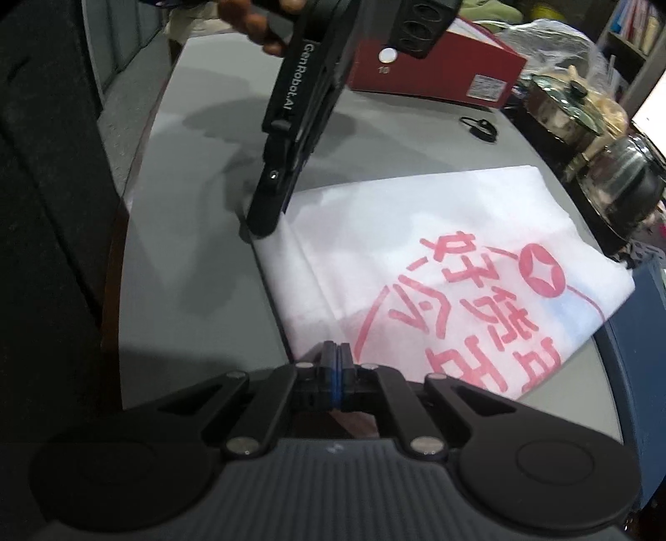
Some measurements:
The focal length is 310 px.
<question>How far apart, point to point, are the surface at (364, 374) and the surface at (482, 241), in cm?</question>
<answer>Around 16.3 centimeters, point to point.</answer>
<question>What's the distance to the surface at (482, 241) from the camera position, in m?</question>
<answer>0.214 meters, roughly.</answer>
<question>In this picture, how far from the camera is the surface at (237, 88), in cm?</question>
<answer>About 26.6 centimeters from the camera.</answer>
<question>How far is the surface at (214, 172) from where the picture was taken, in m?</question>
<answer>That's 0.207 meters.</answer>
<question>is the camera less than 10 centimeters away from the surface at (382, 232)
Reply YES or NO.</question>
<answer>NO</answer>
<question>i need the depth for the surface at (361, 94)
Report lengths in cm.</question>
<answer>It's 31.2 centimeters away.</answer>
